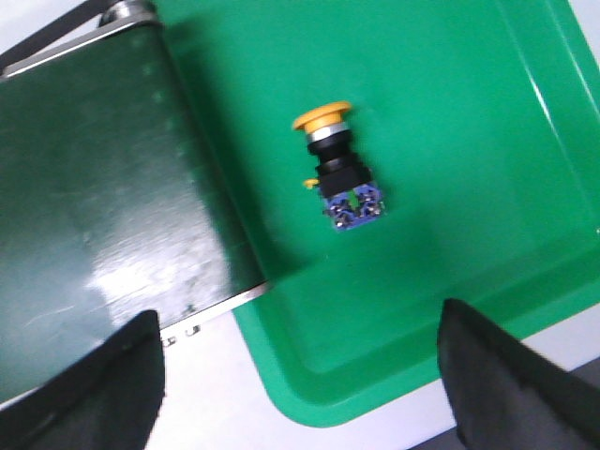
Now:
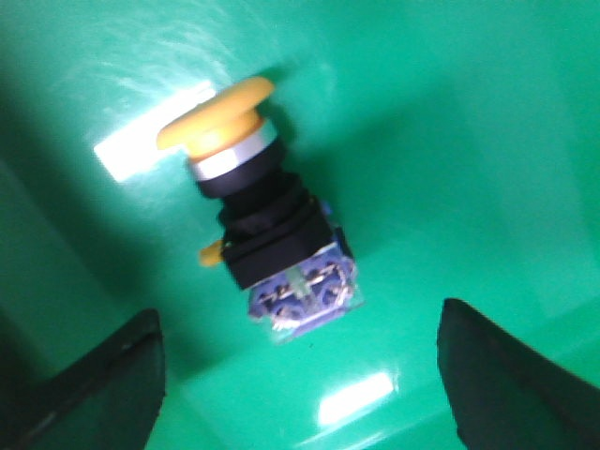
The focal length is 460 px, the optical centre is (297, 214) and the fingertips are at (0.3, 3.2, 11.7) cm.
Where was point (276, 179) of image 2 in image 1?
[344, 149]
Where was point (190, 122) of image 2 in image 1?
[313, 113]
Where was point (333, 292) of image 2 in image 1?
[369, 210]
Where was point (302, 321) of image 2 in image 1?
[352, 221]
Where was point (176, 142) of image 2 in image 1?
[303, 123]
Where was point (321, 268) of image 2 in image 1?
[365, 193]
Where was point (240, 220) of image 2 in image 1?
[327, 162]
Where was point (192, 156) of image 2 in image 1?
[309, 132]
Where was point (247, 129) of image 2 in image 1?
[335, 121]
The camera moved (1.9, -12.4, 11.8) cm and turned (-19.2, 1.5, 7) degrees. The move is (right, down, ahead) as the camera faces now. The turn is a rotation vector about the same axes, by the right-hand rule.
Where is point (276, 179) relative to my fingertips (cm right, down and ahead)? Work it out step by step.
Match in image 1: (344, 149)
Lens distortion: small
Corrected for the turn = (344, 149) rotated by (19.2, -1.5, -7) degrees = (317, -28)
Parallax in y = -28 − 179 = -207 px
Pixels from centre = -28 − 214 = -242 px
Depth = (focal length × move down − pixels from centre × move ahead) ÷ parallax = (460 × (-12.4) − (-242) × 11.8) ÷ (-207) = (-5704 − (-2855.6)) ÷ (-207) = -2848.4 ÷ (-207) = 13.8 cm
Right of the camera = (x − centre x) × depth ÷ focal length = (276 − 297) × 13.8 ÷ 460 = -0.6 cm
Down from the camera = (y − centre y) × depth ÷ focal length = (179 − 214) × 13.8 ÷ 460 = -1.1 cm
From the fingertips = (right, down, depth) − fingertips = (-0.6, -1.1, 13.8) − (0.3, 3.2, 11.7) = (-0.9, -4.3, 2.1) cm
If I closed now, would that point be between the fingertips? no
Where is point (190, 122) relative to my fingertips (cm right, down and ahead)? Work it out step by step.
Match in image 1: (313, 113)
Lens distortion: small
Corrected for the turn = (313, 113) rotated by (19.2, -1.5, -7) degrees = (278, -69)
Parallax in y = -69 − 122 = -191 px
Pixels from centre = -69 − 214 = -283 px
Depth = (focal length × move down − pixels from centre × move ahead) ÷ parallax = (460 × (-12.4) − (-283) × 11.8) ÷ (-191) = (-5704 − (-3339.4)) ÷ (-191) = -2364.6 ÷ (-191) = 12.4 cm
Right of the camera = (x − centre x) × depth ÷ focal length = (190 − 297) × 12.4 ÷ 460 = -2.9 cm
Down from the camera = (y − centre y) × depth ÷ focal length = (122 − 214) × 12.4 ÷ 460 = -2.5 cm
From the fingertips = (right, down, depth) − fingertips = (-2.9, -2.5, 12.4) − (0.3, 3.2, 11.7) = (-3.2, -5.7, 0.7) cm
If I closed now, would that point be between the fingertips? no
